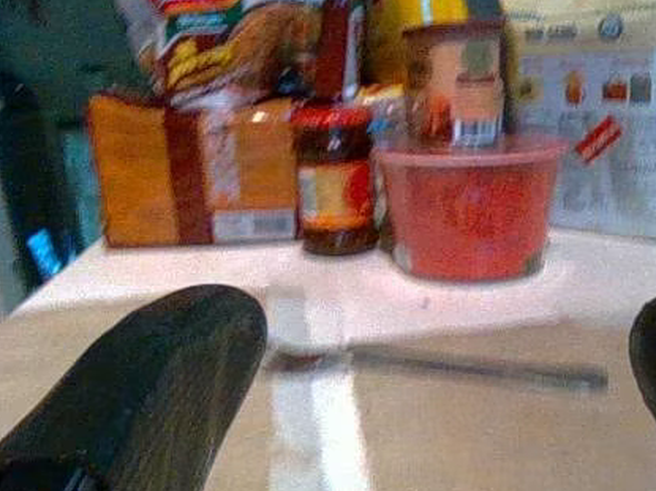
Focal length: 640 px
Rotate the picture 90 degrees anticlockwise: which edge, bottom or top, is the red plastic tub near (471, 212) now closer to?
top

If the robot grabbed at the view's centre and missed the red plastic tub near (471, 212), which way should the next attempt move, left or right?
right

